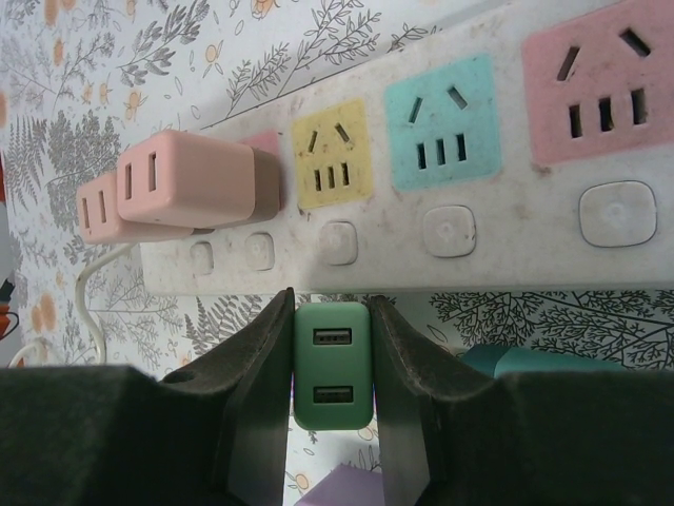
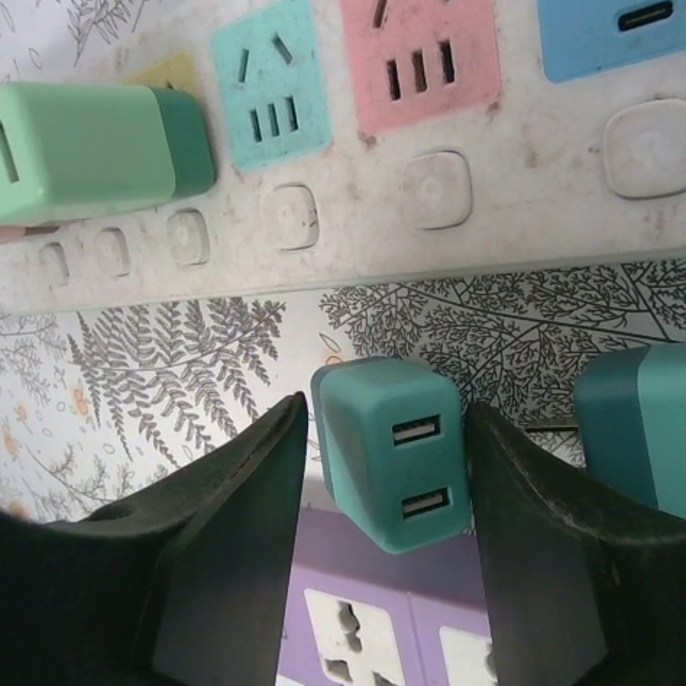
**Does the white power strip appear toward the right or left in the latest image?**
right

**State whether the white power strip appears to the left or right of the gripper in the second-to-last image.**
right

